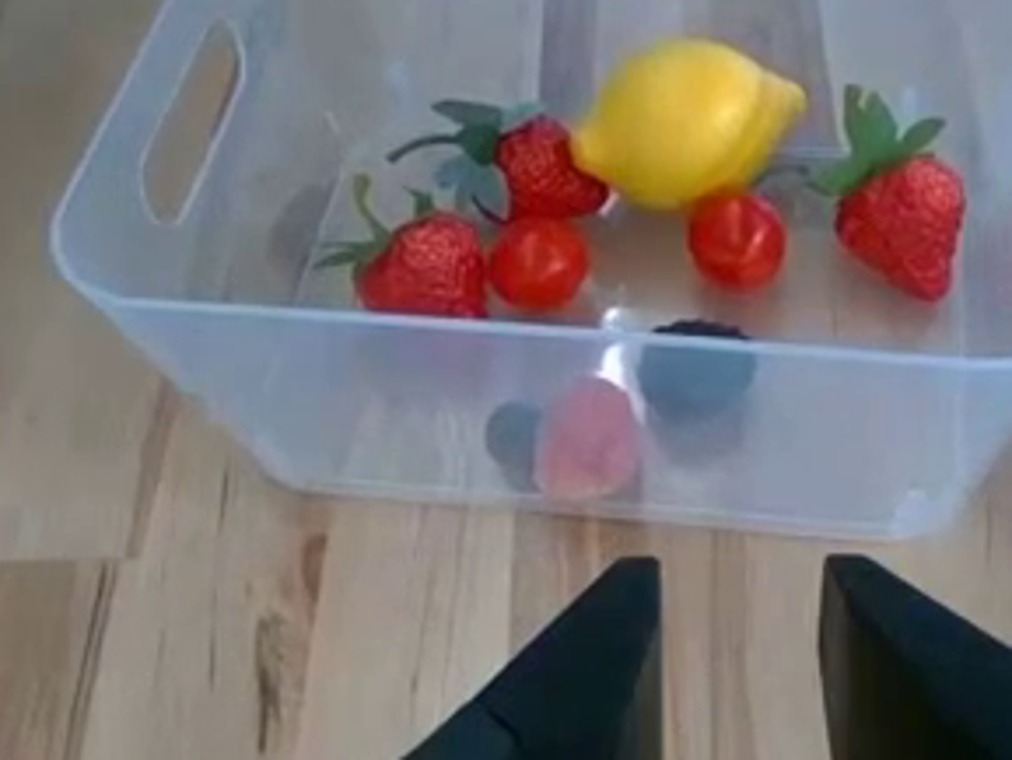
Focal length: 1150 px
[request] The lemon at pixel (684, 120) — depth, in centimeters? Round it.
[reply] 28
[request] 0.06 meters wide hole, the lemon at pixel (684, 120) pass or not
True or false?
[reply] true
